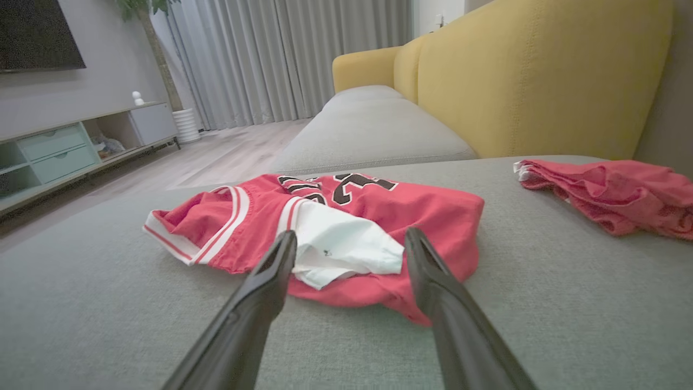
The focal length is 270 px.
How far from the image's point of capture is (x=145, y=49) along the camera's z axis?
282.2 centimetres

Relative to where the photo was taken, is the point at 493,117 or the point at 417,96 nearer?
the point at 493,117

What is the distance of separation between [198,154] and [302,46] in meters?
1.89

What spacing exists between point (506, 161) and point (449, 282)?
1.494ft

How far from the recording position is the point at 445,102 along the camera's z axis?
3.259ft

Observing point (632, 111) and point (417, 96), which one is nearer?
point (632, 111)

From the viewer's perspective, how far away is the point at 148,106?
7.967 feet

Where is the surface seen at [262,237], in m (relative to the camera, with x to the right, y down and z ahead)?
(-0.075, 0.019, 0.239)

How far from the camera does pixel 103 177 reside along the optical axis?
7.341ft

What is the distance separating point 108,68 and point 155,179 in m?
1.40

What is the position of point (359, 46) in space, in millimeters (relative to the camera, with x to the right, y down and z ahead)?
(146, -2085, 3249)

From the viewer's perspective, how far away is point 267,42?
3272 mm

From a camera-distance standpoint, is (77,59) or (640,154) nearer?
(640,154)

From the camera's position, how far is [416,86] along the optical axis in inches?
62.09

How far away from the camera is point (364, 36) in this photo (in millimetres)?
3193

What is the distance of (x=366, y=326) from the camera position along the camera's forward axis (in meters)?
0.20

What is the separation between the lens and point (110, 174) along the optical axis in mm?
2308

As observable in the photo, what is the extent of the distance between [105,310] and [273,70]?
3.82 meters

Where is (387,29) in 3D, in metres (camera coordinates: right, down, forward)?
(0.479, -2.238, 3.152)

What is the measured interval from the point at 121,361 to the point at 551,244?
1.229ft

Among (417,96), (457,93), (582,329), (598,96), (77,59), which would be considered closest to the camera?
(582,329)

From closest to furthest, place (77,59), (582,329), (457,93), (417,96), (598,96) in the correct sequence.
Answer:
1. (582,329)
2. (598,96)
3. (457,93)
4. (417,96)
5. (77,59)

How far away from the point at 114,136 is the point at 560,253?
3.20m
